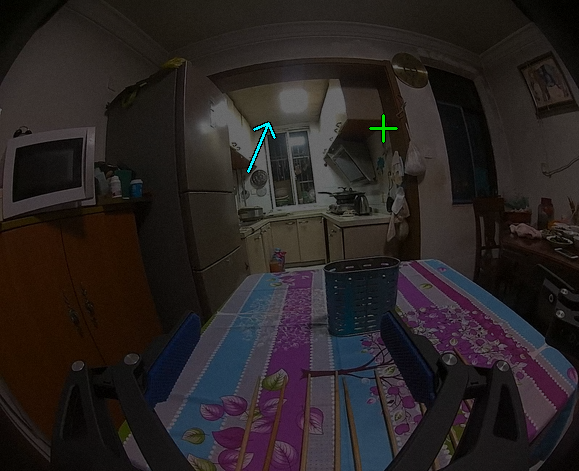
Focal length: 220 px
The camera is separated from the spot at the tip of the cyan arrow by 3.2 metres.
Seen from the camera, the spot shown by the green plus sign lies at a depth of 1.8 metres.
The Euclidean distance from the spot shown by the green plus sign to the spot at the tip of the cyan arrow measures 2.1 metres.
